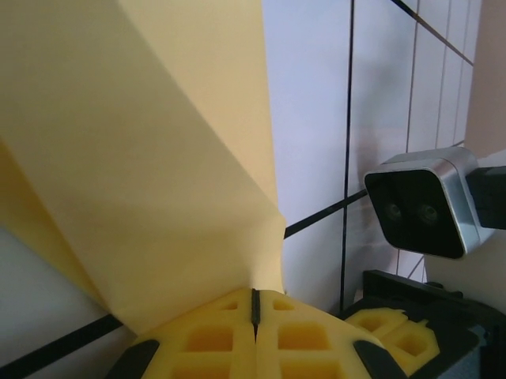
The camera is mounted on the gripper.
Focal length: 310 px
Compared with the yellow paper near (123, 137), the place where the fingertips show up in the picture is lower.
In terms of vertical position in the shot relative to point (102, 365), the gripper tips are further up.
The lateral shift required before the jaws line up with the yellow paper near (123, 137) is 1.0 in left.
